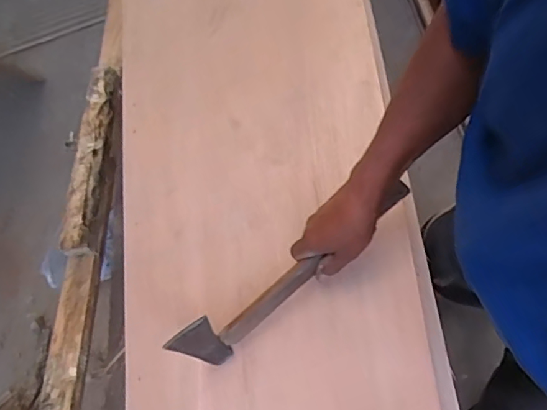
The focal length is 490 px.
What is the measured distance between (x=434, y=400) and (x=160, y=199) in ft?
1.517

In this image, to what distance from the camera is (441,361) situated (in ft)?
2.173

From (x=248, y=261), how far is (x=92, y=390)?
0.901 metres

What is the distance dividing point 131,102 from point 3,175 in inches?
41.03

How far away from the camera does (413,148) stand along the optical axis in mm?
506

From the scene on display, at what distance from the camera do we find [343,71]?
73.9 cm

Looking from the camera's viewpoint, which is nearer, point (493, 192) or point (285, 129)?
point (493, 192)

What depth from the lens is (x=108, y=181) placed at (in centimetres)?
103.7

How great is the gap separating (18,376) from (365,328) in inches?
45.67

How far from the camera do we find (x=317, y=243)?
0.589 metres

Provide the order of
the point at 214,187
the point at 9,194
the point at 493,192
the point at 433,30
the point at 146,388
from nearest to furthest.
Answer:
the point at 493,192 < the point at 433,30 < the point at 146,388 < the point at 214,187 < the point at 9,194

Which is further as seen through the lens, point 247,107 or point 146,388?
point 247,107

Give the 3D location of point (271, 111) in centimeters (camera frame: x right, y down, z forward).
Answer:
(-0.3, -14.2, 74.3)

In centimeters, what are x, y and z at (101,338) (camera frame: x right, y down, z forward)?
(-48.1, 37.2, 136.6)

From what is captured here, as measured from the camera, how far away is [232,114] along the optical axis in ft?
2.440

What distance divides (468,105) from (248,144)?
0.333 meters

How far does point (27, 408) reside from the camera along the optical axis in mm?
1308

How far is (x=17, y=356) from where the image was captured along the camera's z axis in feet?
4.581

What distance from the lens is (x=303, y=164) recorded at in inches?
27.44

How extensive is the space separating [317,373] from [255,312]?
117mm

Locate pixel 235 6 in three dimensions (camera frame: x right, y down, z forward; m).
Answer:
(-0.062, -0.326, 0.803)

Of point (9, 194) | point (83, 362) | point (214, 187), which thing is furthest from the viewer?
point (9, 194)

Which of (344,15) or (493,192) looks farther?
(344,15)
